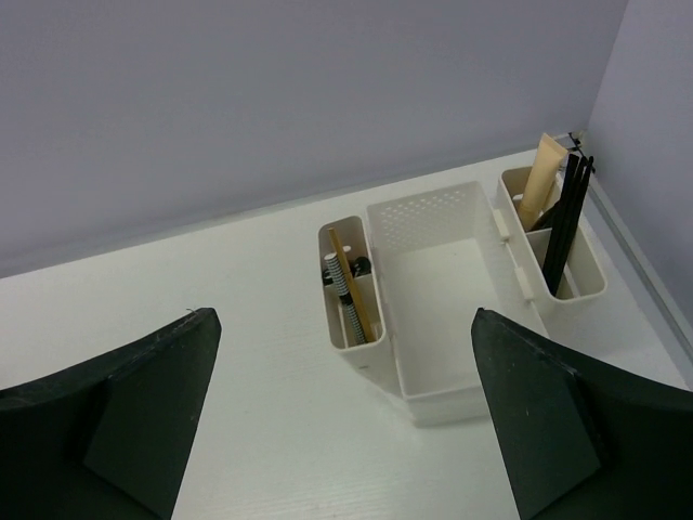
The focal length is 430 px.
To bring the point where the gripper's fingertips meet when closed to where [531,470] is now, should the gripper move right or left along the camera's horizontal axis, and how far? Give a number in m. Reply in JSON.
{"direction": "right", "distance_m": 0.045}

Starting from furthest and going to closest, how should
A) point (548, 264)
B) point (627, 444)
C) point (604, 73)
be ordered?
1. point (604, 73)
2. point (548, 264)
3. point (627, 444)

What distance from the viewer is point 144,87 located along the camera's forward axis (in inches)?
17.83

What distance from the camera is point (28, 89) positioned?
17.23 inches

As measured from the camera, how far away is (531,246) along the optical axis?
1.134ft

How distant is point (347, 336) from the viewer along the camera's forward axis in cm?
34.8

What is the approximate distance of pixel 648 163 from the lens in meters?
0.467

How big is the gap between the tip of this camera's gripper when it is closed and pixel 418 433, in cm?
29.2

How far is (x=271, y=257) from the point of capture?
1.788ft

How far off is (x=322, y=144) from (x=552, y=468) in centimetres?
50.0

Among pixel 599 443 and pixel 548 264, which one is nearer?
pixel 599 443

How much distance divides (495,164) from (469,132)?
2.11 inches

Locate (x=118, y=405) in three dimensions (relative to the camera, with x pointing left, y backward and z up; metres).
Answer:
(0.046, -0.086, -0.030)

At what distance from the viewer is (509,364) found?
115 mm

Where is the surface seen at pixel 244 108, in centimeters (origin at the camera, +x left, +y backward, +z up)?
(11.4, -49.1, 17.2)

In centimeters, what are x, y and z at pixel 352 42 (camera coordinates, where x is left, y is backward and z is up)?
(-1.0, -44.3, 22.5)

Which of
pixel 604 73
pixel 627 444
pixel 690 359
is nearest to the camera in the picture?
pixel 627 444

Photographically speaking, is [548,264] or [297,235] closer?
[548,264]

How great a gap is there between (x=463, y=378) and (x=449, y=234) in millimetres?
163

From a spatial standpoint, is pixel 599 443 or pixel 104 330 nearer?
pixel 599 443

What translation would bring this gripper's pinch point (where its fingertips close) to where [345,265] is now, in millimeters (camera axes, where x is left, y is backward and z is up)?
(-2, -191, 15)

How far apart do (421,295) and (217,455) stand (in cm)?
26.7

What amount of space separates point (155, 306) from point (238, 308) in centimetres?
11.7

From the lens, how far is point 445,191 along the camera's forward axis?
427 mm

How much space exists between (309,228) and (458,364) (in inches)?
10.04

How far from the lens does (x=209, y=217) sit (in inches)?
24.51

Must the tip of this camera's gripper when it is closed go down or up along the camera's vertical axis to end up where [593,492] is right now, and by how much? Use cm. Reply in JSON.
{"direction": "down", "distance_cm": 2.1}
